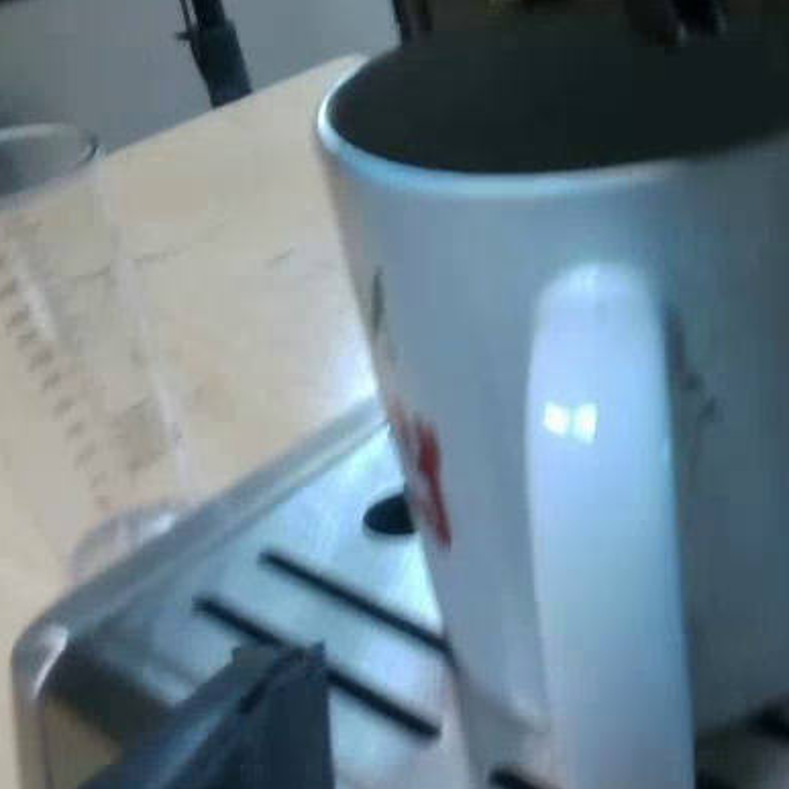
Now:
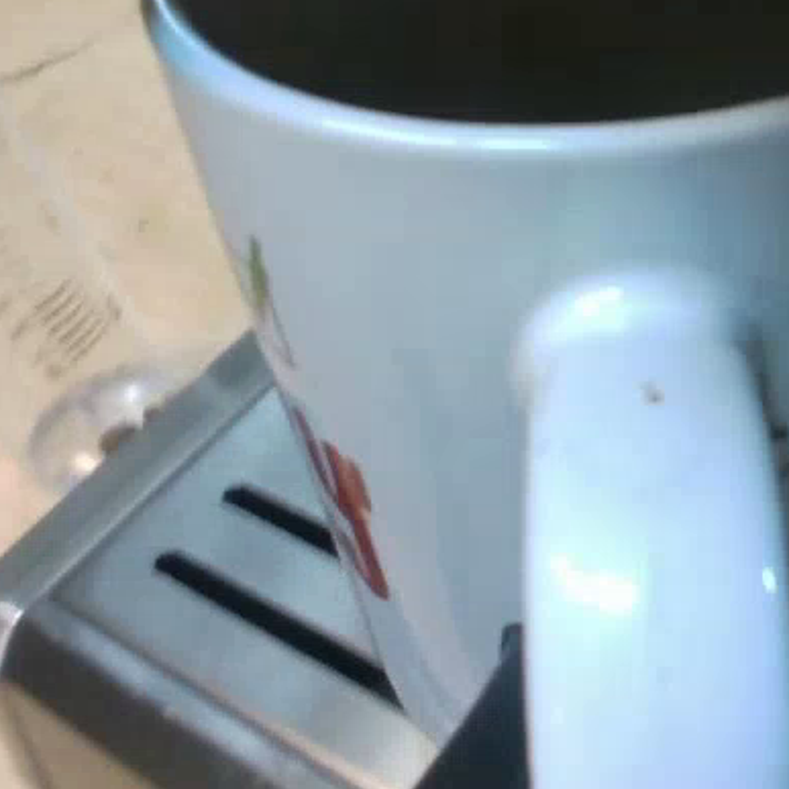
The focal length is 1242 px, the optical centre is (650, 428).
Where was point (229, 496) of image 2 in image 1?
[266, 557]
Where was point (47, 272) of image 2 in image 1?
[129, 398]
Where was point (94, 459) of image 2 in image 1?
hidden
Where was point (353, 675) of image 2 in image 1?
[351, 691]
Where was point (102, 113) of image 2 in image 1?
[176, 308]
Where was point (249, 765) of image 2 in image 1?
hidden
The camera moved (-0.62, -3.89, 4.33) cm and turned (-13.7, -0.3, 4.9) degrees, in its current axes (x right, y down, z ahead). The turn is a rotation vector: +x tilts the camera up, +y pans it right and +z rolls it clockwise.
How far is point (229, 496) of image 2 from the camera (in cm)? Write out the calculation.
Match in image 1: (266, 557)
Lens distortion: small
With the camera's turn undone = (266, 557) rotated by (13.7, 0.3, -4.9) degrees = (273, 291)
Parallax in y = 291 − 496 = -205 px
Pixels from centre = 291 − 428 = -137 px
Depth = (focal length × move down − pixels from centre × move ahead) / parallax = (1242 × (-3.89) − (-137) × 4.33) / (-205) = (-4831.38 − (-593.21)) / (-205) = -4238.17 / (-205) = 20.7 cm
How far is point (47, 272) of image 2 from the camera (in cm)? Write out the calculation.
Match in image 1: (129, 398)
Lens distortion: small
With the camera's turn undone = (129, 398) rotated by (13.7, 0.3, -4.9) degrees = (107, 141)
Parallax in y = 141 − 272 = -131 px
Pixels from centre = 141 − 428 = -287 px
Depth = (focal length × move down − pixels from centre × move ahead) / parallax = (1242 × (-3.89) − (-287) × 4.33) / (-131) = (-4831.38 − (-1242.71)) / (-131) = -3588.67 / (-131) = 27.4 cm
